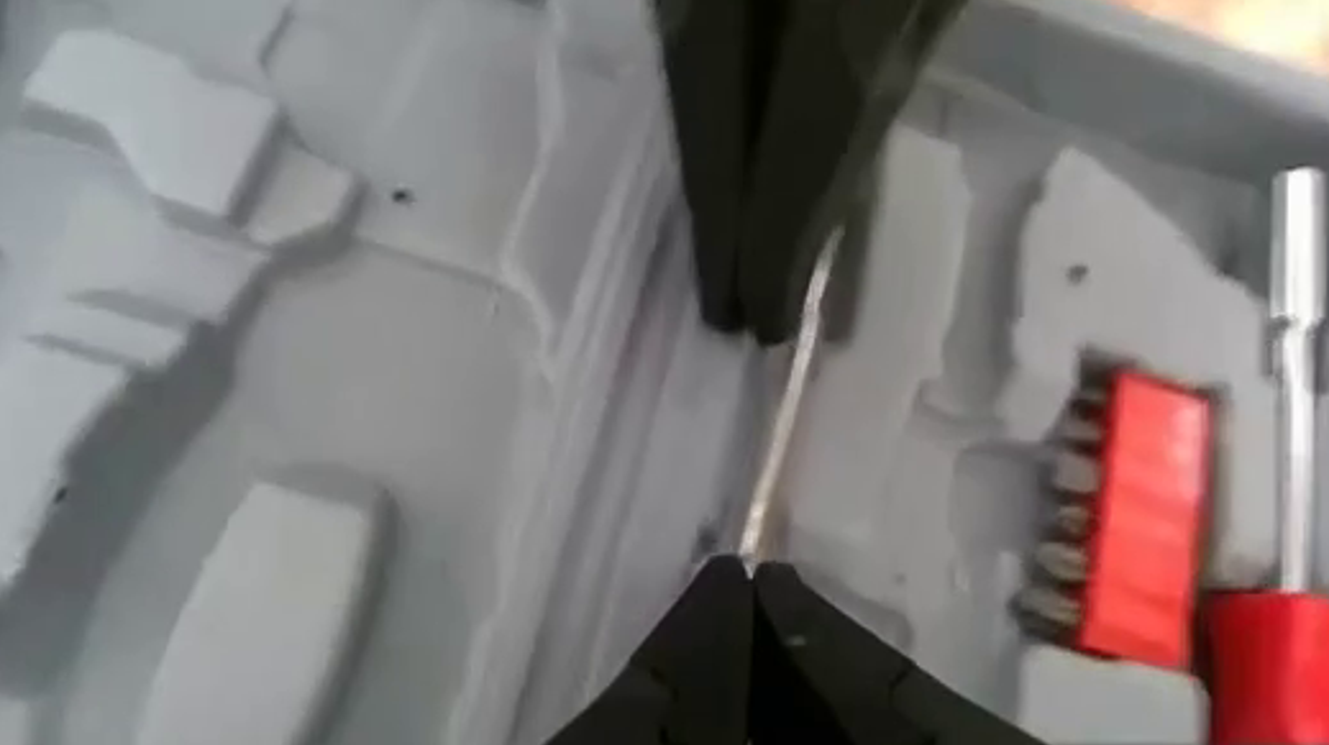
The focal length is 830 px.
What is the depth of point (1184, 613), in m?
0.14
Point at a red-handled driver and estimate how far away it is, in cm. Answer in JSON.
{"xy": [1289, 638], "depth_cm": 13.7}
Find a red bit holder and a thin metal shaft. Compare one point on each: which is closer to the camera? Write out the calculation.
Red bit holder: pixel (1107, 602), depth ~ 13.8 cm
Thin metal shaft: pixel (1299, 185), depth ~ 16.5 cm
Compare the depths: 13.8 < 16.5
Closer to the camera: red bit holder
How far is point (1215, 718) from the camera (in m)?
0.14
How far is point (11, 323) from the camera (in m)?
0.14
